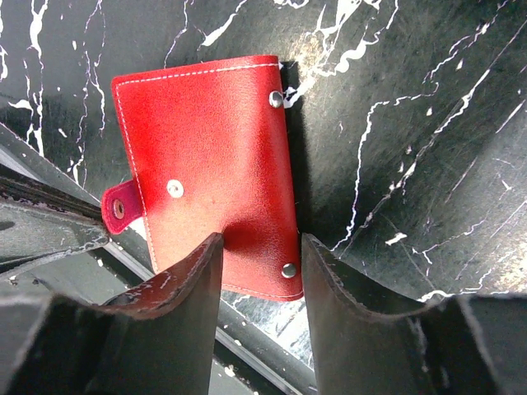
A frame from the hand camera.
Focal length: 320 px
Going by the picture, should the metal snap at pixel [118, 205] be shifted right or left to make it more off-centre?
left
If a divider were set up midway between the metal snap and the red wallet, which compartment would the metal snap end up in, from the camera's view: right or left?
left
